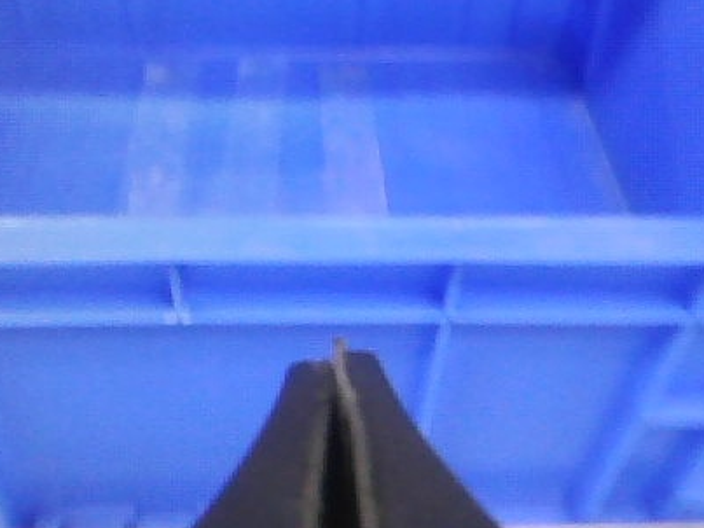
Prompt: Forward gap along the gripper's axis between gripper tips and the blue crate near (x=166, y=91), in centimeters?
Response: The blue crate near (x=166, y=91) is 39.1 centimeters ahead.

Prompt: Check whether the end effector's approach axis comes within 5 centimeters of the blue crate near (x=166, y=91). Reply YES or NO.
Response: NO

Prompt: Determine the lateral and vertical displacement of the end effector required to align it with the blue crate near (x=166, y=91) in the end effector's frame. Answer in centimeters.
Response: Go 9.4 centimeters to the left and 5.3 centimeters down.

